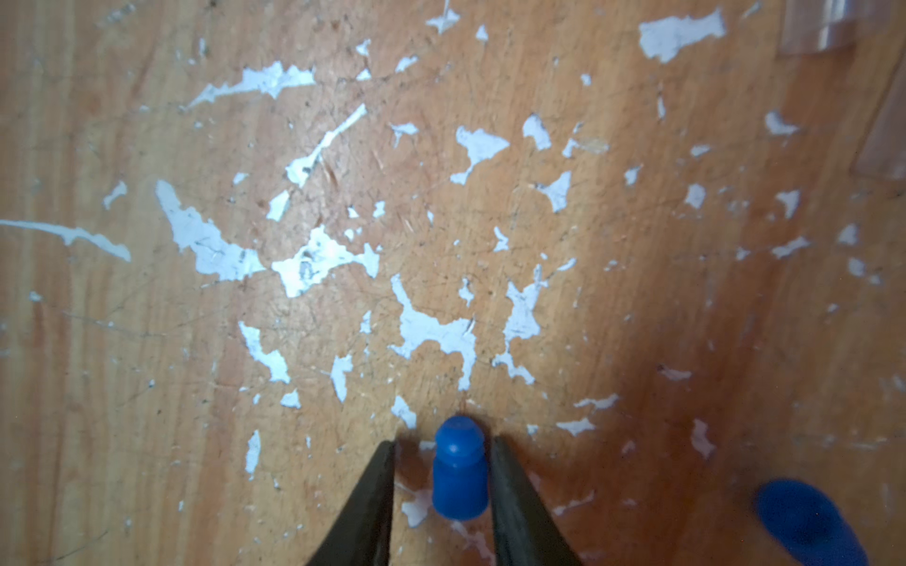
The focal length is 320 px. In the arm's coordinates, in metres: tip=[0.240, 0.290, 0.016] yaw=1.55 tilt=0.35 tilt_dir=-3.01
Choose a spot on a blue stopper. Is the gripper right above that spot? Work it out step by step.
Blue stopper: pixel (460, 462)
Where the gripper would land: (445, 456)
Error right in the picture ≈ 0.004 m
Error up in the picture ≈ 0.004 m
Picture right, in the arm's axes = (cos(yaw), sin(yaw)) = (cos(1.55), sin(1.55)) = (0.021, 1.000)
Picture up, in the arm's axes = (-sin(yaw), cos(yaw)) = (-1.000, 0.021)
Move = error right × picture right + error up × picture up = 0.004 × (0.021, 1.000) + 0.004 × (-1.000, 0.021) = (-0.004, 0.004) m
Target = tip + move = (0.240, 0.290) + (-0.004, 0.004) = (0.236, 0.294) m
Length of the move = √((-0.004)² + 0.004²) = 0.006 m
Lined up (within 0.02 m)? 0.006 < 0.02, so yes
